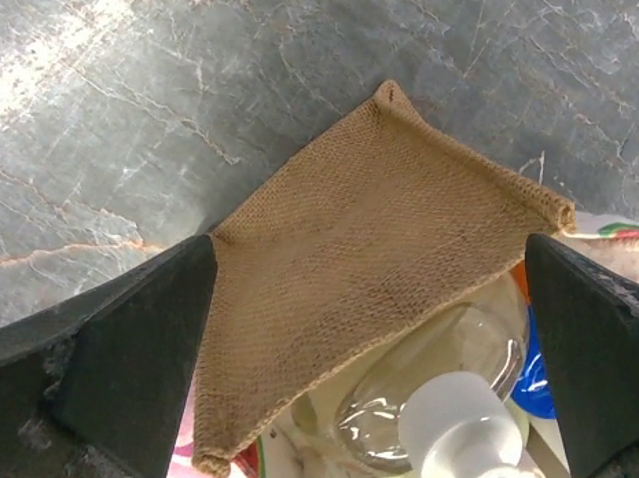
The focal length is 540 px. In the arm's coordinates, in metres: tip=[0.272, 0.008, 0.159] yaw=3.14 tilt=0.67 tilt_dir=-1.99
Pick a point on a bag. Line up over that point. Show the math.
Bag: pixel (309, 279)
Going straight down, the gripper lands at: (285, 141)
Error right in the picture ~ -0.008 m (as if seen from straight overhead; perspective puts the point's pixel right of the landing spot)
Error up in the picture ~ -0.029 m
Picture right, in the arm's axes = (cos(yaw), sin(yaw)) = (cos(3.14), sin(3.14)) = (-1.000, 0.002)
Picture up, in the arm's axes = (-sin(yaw), cos(yaw)) = (-0.002, -1.000)
Move = error right * picture right + error up * picture up = -0.008 * (-1.000, 0.002) + (-0.029) * (-0.002, -1.000) = (0.008, 0.029) m
Goal = tip + move = (0.272, 0.008) + (0.008, 0.029) = (0.280, 0.037) m
Distance to move = sqrt(0.008**2 + 0.029**2) = 0.030 m
Already lined up (within 0.02 m)? 0.030 >= 0.02, so no
